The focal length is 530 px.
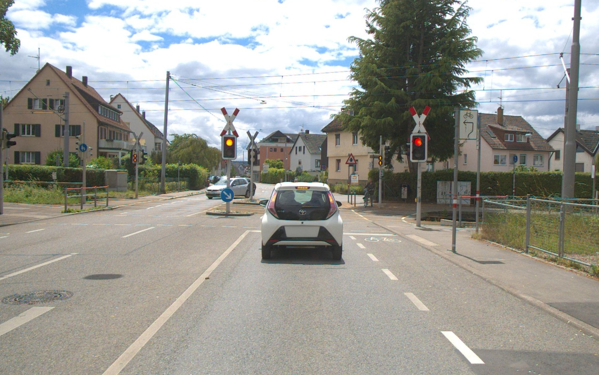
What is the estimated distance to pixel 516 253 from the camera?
1140 centimetres

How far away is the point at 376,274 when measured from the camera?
8876mm

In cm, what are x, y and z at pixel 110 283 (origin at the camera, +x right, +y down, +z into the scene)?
(-278, 134, 791)

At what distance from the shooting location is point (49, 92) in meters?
58.7

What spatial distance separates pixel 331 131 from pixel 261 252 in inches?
2030

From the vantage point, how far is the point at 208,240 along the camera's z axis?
1349 centimetres

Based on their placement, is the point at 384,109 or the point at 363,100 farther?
the point at 363,100

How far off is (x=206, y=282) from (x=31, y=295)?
232 cm

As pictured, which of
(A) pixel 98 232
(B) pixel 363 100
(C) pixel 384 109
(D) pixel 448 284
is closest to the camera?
(D) pixel 448 284

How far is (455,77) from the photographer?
3000 cm

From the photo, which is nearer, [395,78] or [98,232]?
[98,232]

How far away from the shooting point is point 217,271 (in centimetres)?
901

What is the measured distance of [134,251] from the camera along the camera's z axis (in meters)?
11.5

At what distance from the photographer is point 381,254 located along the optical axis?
11374 millimetres

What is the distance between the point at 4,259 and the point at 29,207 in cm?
1608

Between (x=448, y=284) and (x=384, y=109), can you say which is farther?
(x=384, y=109)

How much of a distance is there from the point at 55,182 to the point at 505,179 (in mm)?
27977

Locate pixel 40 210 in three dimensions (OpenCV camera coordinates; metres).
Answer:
(-11.05, 0.94, 22.93)

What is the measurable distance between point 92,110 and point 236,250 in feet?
181

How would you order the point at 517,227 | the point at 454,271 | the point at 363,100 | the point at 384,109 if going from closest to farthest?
the point at 454,271 < the point at 517,227 < the point at 384,109 < the point at 363,100

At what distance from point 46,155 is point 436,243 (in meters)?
55.3

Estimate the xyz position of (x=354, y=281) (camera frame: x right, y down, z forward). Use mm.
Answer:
(871, 1409, 8367)

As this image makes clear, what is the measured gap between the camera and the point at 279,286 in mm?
7744
